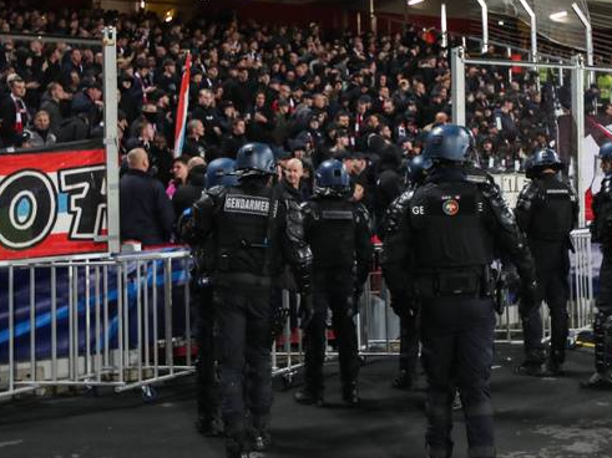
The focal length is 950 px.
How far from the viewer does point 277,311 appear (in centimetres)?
654

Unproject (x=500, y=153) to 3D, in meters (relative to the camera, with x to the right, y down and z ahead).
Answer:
(2.31, -0.90, 11.23)

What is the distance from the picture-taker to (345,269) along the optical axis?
7.89 m

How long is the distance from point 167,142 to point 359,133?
3.69 meters

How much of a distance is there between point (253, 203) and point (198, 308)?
117 cm

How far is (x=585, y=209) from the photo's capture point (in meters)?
11.0

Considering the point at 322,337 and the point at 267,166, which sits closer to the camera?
the point at 267,166

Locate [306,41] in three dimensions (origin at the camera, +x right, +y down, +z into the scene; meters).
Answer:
(0.00, -4.22, 21.48)

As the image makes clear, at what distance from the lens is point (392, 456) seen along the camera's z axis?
6.33 meters

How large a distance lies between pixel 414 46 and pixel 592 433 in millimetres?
18341

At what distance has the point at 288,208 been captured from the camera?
648 centimetres

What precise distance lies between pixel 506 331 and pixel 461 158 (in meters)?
5.82

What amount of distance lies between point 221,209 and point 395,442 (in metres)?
2.06

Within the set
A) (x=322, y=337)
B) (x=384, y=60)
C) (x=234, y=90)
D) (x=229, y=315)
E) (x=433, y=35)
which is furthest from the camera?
(x=433, y=35)

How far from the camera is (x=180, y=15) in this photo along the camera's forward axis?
26425 millimetres

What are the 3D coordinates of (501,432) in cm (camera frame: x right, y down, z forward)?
(143, 149, 686)

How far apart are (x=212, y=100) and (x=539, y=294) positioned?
22.8 feet

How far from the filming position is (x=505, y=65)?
10.3 m

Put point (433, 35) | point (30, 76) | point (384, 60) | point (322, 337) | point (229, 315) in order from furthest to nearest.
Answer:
point (433, 35) > point (384, 60) > point (30, 76) > point (322, 337) > point (229, 315)

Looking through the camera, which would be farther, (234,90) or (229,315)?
(234,90)

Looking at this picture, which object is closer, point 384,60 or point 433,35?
point 384,60

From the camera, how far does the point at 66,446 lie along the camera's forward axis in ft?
22.5

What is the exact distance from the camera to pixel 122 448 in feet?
22.1
